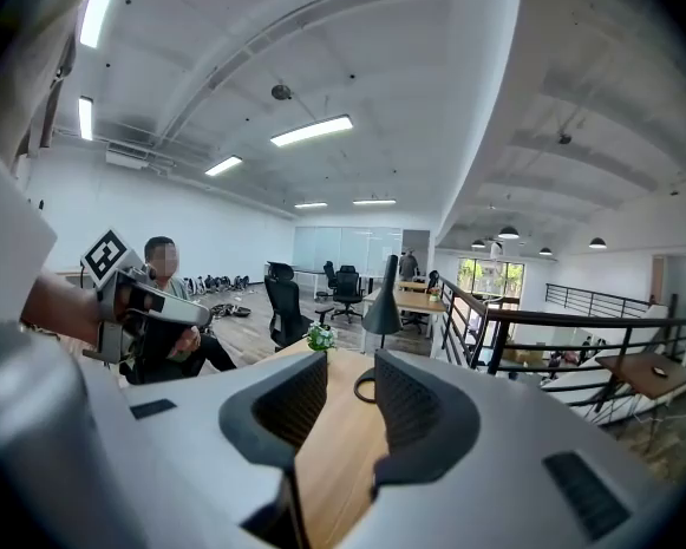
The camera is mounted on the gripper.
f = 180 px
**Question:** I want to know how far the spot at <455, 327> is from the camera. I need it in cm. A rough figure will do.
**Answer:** That's 176 cm.

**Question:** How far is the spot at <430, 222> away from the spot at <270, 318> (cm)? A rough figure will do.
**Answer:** It's about 479 cm.

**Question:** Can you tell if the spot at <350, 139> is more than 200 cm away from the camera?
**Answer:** Yes

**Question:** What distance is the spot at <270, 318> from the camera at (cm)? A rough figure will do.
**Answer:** About 317 cm from the camera.

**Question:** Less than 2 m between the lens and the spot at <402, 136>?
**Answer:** No

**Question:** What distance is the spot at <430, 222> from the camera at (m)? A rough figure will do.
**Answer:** Looks like 4.69 m.

